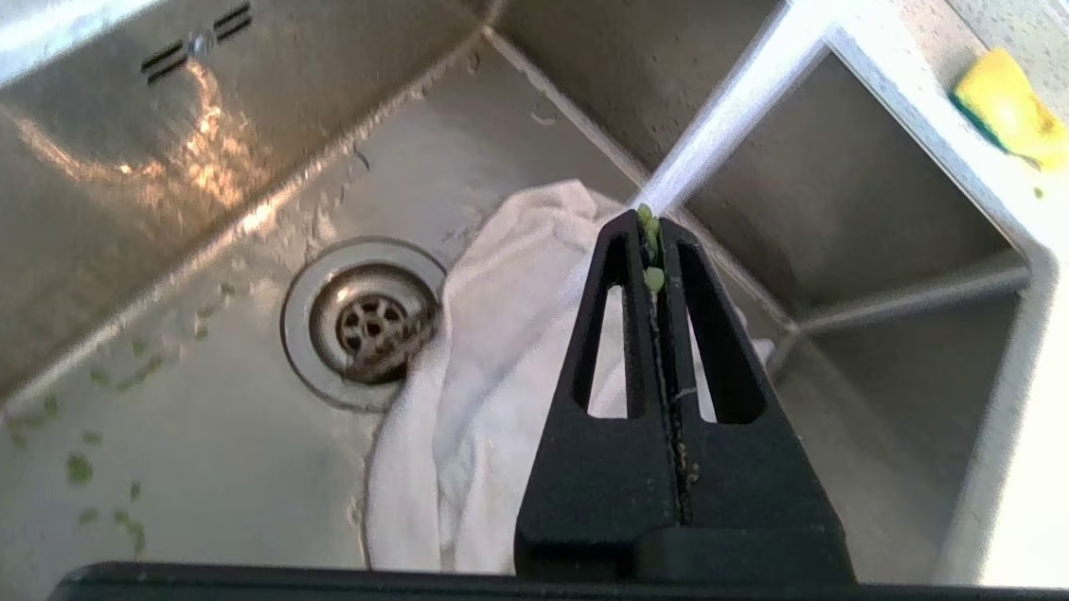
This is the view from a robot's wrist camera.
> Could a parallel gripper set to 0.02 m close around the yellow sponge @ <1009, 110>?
No
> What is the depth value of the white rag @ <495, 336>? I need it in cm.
Approximately 45.5 cm
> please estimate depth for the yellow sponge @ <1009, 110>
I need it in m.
Approximately 0.394 m
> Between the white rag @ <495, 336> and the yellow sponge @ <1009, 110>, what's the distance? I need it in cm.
Approximately 38.0 cm
